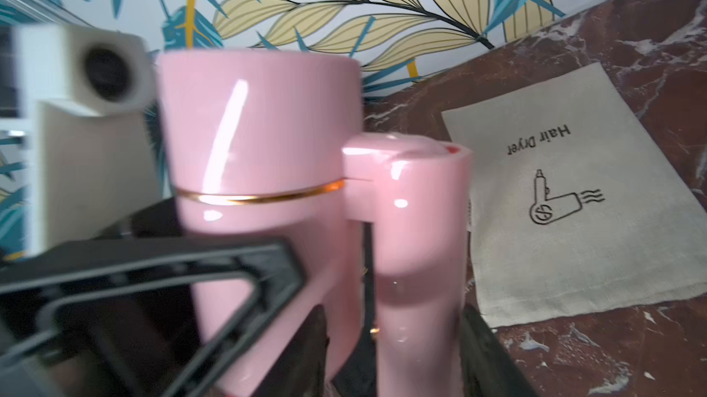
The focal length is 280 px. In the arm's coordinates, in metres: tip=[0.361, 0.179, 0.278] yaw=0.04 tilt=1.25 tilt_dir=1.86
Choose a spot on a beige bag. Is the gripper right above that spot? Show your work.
Beige bag: at (582, 193)
Going straight down, the gripper lands at: (391, 318)
Gap right in the picture ≈ 0.074 m
Gap up in the picture ≈ 0.147 m
Picture right, in the arm's axes = (cos(yaw), sin(yaw)) = (cos(0.04), sin(0.04)) = (0.999, 0.040)
Picture up, in the arm's axes = (-sin(yaw), cos(yaw)) = (-0.040, 0.999)
Move = gap right · picture right + gap up · picture up = 0.074 · (0.999, 0.040) + 0.147 · (-0.040, 0.999) = (0.068, 0.150) m
Target = tip + move = (0.361, 0.179) + (0.068, 0.150) = (0.429, 0.329) m
Distance to move = √(0.068² + 0.150²) = 0.165 m
Lined up (within 0.02 m)? 0.165 ≥ 0.02, so no
